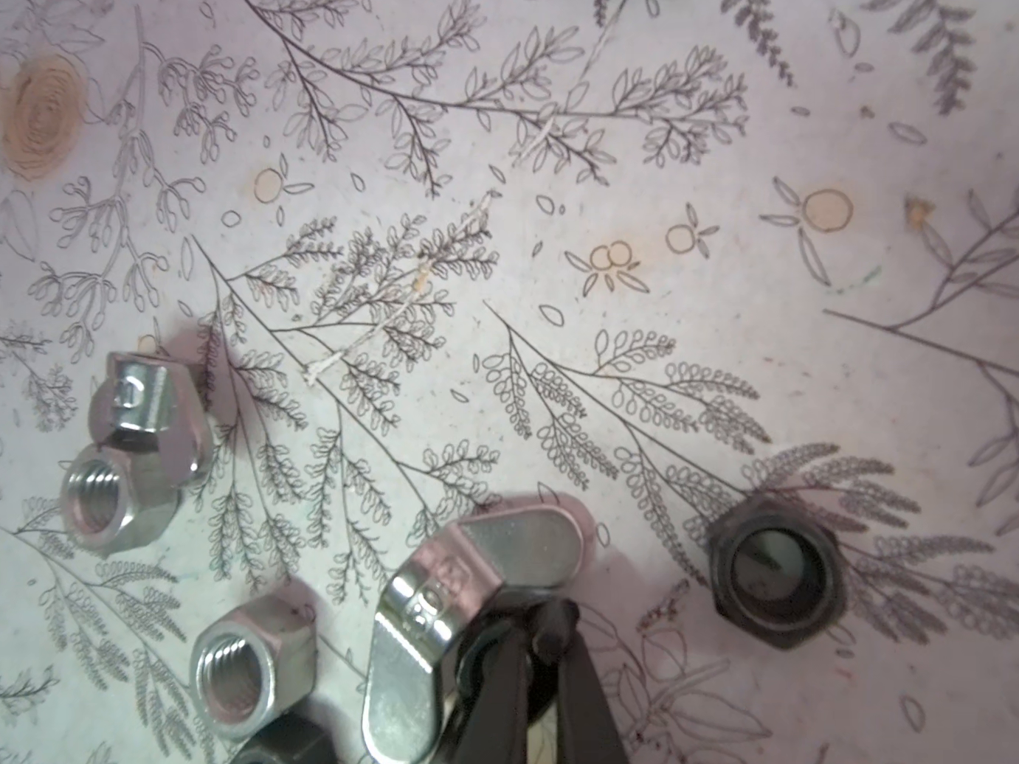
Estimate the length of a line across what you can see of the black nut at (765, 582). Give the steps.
True size ≈ 2.1 cm
Edges: (735, 625), (811, 520)
Apparent size = √((811 - 735)² + (625 - 520)²) = 130 px
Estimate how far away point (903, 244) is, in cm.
9.3
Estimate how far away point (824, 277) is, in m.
0.10
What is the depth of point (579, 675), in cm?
8.0
